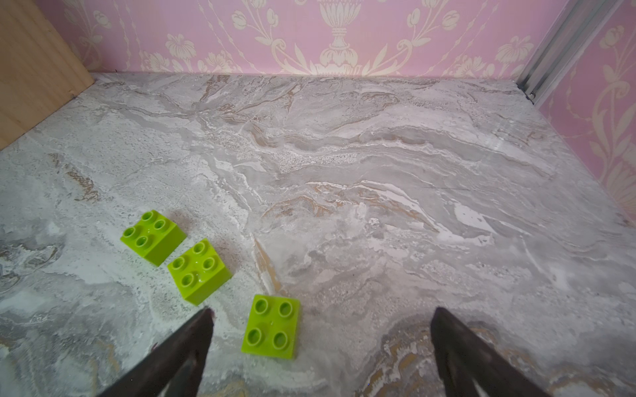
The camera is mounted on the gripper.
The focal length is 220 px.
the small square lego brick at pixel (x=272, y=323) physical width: 3 centimetres
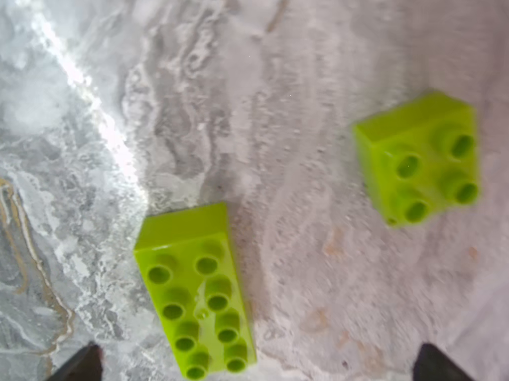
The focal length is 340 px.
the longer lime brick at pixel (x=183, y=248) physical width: 3 centimetres
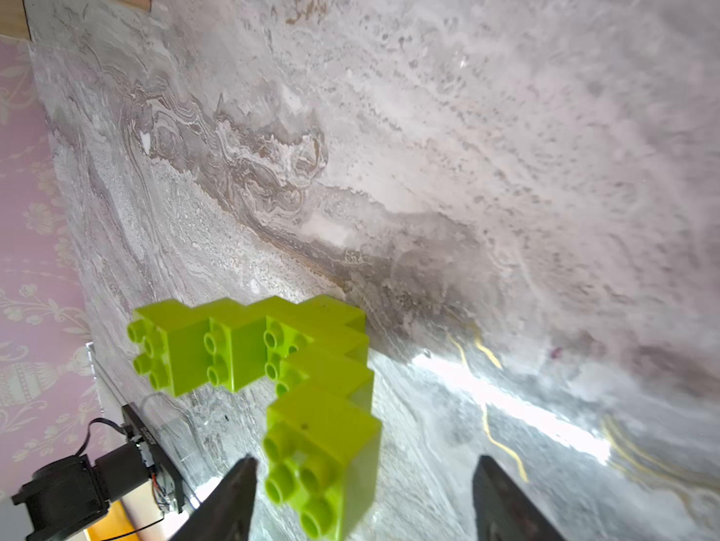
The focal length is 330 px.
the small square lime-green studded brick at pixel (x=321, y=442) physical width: 3 centimetres
